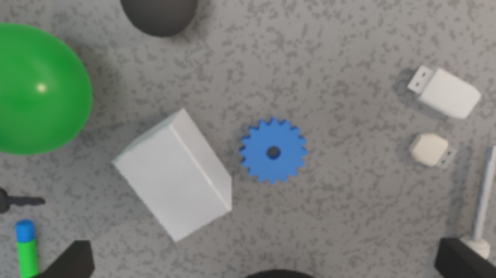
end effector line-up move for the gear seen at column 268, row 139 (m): right: 0.013, up: 0.005
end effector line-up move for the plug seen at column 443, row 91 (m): right: 0.114, up: 0.034
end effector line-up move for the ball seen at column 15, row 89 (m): left: 0.105, up: 0.043
